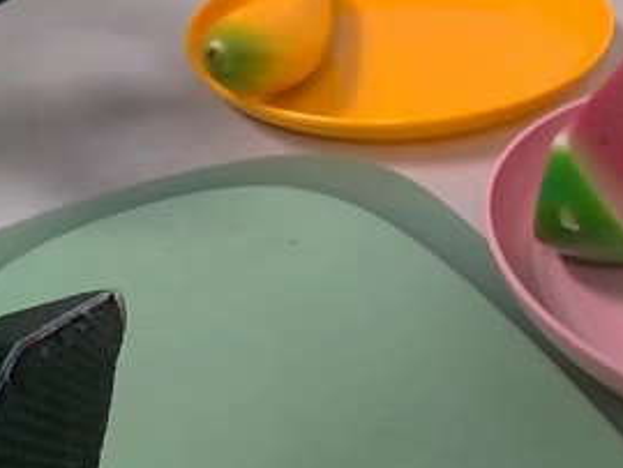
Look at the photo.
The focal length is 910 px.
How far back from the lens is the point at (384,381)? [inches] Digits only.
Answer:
10.0
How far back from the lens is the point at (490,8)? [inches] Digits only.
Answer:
17.5
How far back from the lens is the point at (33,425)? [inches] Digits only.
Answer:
3.0
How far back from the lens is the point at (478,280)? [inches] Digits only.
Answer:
11.2
